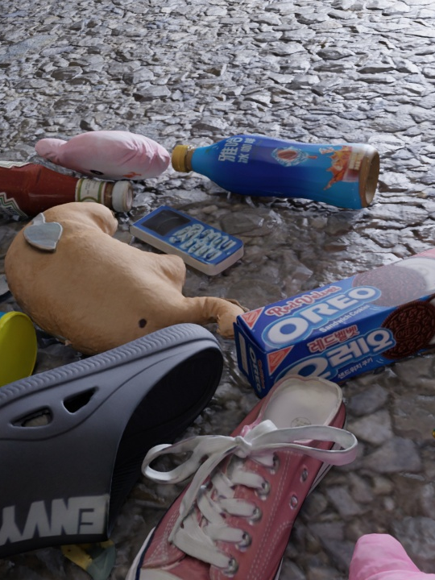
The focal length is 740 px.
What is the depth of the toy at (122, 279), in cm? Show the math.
Opposite edges: (46, 209), (231, 337)
Real size ≈ 19.6 cm
Size in the image = √((231 − 46)² + (337 − 209)²) = 225 px
Depth = focal length × real size / size in the image = 740 × 19.6 / 225 = 64.5 cm
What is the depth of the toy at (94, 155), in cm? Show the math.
Opposite edges: (37, 154), (169, 154)
Real size ≈ 15.3 cm
Size in the image = 169 − 37 = 132 px
Depth = focal length × real size / size in the image = 740 × 15.3 / 132 = 85.8 cm
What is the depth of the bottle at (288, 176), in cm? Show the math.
Opposite edges: (171, 160), (377, 178)
Real size ≈ 21.9 cm
Size in the image = √((377 − 171)² + (178 − 160)²) = 207 px
Depth = focal length × real size / size in the image = 740 × 21.9 / 207 = 78.3 cm
